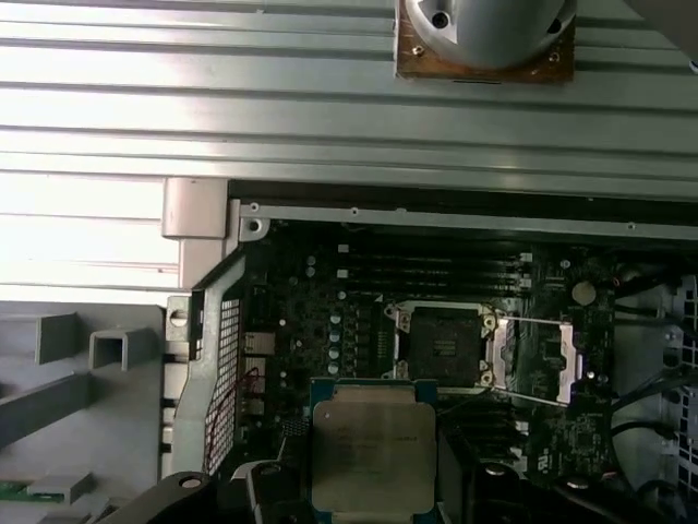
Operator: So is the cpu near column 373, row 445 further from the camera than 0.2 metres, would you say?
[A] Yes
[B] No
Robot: [B] No
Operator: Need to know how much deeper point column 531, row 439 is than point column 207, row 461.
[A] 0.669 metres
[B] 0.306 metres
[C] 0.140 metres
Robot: [C] 0.140 metres
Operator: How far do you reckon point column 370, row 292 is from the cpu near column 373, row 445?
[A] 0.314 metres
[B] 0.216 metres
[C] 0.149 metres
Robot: [B] 0.216 metres
